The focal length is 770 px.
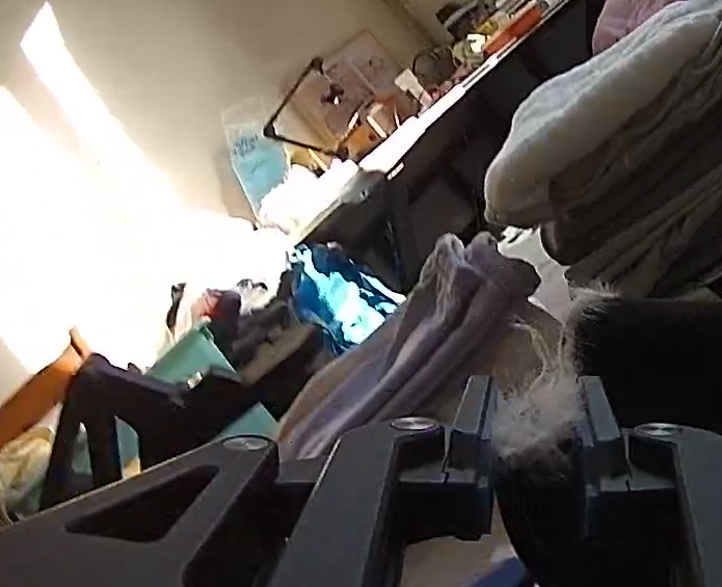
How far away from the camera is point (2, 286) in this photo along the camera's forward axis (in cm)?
163.0

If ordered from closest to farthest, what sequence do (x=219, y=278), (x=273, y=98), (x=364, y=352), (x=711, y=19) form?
(x=711, y=19) < (x=364, y=352) < (x=219, y=278) < (x=273, y=98)

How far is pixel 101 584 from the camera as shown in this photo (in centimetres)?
6.6

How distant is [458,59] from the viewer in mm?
1939

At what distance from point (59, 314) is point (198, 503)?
67.74 inches

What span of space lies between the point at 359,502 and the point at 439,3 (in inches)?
90.61

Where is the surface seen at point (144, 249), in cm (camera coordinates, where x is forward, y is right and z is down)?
(177.5, -51.1, -9.2)

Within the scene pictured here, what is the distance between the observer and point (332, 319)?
4.667ft

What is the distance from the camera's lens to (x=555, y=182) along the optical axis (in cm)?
49.5

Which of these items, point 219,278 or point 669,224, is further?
point 219,278

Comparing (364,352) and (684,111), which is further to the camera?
(364,352)

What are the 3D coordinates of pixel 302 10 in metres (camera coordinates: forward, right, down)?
(2.142, -0.190, -0.805)

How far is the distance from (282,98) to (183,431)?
6.102ft

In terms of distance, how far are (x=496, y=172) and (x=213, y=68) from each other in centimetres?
163.9

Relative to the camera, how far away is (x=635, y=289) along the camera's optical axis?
1.587 ft

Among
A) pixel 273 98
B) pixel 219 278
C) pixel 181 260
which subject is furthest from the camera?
pixel 273 98

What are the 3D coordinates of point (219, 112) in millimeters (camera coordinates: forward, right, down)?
(1943, -374, -452)

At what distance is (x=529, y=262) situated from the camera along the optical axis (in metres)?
0.559

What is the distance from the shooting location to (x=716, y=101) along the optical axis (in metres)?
0.424

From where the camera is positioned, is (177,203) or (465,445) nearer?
(465,445)

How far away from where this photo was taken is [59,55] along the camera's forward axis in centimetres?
181.0

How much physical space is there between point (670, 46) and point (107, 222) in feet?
5.083

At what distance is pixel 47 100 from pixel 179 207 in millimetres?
434
